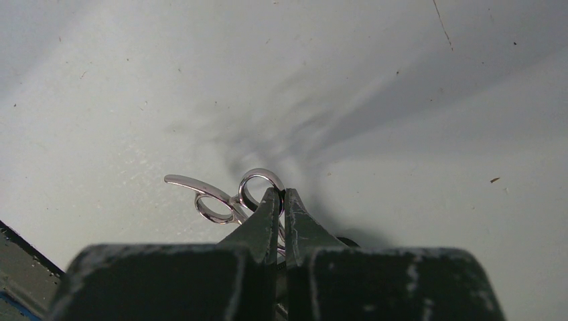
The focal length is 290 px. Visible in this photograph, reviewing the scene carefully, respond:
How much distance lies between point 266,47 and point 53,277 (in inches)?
9.81

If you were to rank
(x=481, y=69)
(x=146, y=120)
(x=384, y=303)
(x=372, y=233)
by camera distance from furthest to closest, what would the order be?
(x=372, y=233)
(x=146, y=120)
(x=481, y=69)
(x=384, y=303)

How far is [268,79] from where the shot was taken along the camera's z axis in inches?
5.93

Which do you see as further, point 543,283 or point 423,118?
point 543,283

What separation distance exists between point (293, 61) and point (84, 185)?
15.9cm

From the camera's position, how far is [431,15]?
132 millimetres

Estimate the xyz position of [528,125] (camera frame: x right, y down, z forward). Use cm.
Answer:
(12.7, -1.9, 14.9)

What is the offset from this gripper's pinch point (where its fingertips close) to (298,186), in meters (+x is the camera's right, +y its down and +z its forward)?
(0.009, -0.004, 0.027)

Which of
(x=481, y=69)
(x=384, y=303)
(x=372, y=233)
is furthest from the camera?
(x=372, y=233)

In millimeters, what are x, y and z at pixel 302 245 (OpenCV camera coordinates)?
(4, 23, 78)

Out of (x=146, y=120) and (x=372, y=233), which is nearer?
(x=146, y=120)

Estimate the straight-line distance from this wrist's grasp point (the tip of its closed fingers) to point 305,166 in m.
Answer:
0.029

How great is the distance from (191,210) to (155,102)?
0.073m

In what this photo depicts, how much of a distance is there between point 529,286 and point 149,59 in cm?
27.9

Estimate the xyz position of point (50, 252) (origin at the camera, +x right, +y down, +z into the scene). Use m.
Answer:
(-0.181, 0.071, 0.220)

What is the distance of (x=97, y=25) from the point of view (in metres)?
0.146

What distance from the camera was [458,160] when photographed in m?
0.161

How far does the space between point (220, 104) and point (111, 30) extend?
0.066 metres

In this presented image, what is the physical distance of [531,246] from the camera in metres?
0.180

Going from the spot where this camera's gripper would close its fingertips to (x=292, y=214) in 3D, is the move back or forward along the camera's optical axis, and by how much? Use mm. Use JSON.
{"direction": "back", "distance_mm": 43}

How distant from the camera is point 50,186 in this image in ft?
0.632

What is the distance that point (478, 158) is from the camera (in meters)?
0.159

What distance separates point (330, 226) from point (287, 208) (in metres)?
0.082

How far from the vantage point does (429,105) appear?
0.490 ft

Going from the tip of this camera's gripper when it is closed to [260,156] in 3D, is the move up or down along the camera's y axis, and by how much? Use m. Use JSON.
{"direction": "up", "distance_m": 0.021}

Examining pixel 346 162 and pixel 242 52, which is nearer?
pixel 242 52

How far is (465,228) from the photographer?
0.179 m
